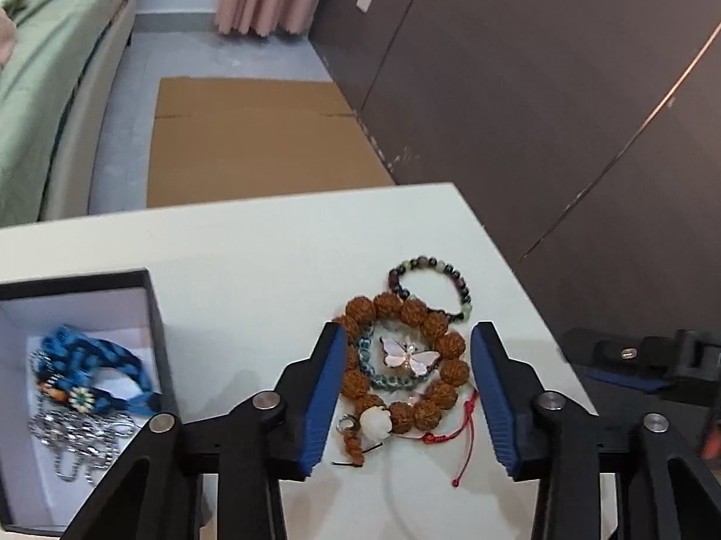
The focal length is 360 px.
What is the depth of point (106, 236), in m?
0.182
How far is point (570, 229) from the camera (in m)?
0.626
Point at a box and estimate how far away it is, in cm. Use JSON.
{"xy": [113, 307], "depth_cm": 13.6}
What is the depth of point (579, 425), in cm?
6.4
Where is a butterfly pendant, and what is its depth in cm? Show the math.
Location: (398, 355)
Edge pixels: (385, 350), (431, 365)
Span in the image = √((431 - 385)² + (365 - 350)²) = 48 px
Physical span ≈ 3.0 cm
Depth = focal length · physical span / span in the image = 360 · 3.0 / 48 = 22.5 cm
